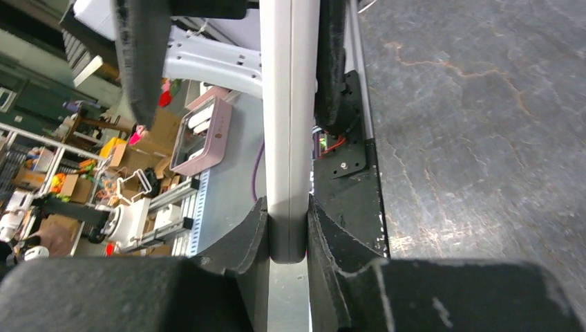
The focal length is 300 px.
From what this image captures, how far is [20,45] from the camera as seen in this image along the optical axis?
4.021 m

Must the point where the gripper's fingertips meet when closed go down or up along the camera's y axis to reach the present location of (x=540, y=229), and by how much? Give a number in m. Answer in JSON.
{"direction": "down", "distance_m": 0.044}

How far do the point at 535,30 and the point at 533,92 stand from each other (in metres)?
0.084

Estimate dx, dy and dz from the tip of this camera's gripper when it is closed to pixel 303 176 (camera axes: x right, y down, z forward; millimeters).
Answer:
(6, -14, -39)

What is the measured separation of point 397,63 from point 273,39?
0.448m

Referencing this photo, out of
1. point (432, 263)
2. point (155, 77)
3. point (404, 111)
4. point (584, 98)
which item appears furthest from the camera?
point (404, 111)

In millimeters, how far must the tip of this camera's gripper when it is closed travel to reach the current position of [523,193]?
285

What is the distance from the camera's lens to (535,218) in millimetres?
289

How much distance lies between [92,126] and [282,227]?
214.44 inches

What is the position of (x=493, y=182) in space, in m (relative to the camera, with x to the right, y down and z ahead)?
(0.222, 0.017, 0.326)

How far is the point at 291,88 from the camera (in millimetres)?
95

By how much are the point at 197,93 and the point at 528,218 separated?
89.7cm

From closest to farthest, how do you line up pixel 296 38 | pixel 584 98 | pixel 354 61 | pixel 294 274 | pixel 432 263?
pixel 432 263 → pixel 296 38 → pixel 584 98 → pixel 294 274 → pixel 354 61

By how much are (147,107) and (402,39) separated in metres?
0.490

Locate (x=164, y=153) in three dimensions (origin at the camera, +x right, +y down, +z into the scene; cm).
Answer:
(-118.1, -12.3, 276.0)

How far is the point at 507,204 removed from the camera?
310 mm

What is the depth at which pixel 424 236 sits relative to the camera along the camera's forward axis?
356 mm

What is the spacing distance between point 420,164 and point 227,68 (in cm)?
28.7

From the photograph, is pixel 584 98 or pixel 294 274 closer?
pixel 584 98

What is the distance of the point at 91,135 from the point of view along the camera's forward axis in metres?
4.534

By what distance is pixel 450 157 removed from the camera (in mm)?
368

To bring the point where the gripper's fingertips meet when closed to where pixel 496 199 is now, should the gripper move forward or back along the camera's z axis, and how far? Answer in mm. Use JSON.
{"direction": "forward", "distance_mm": 169}

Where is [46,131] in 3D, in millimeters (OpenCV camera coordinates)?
(-3437, -486, 4148)

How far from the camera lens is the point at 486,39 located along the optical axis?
39.0cm

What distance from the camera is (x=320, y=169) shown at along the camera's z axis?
50.6cm

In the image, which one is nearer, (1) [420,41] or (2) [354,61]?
(1) [420,41]
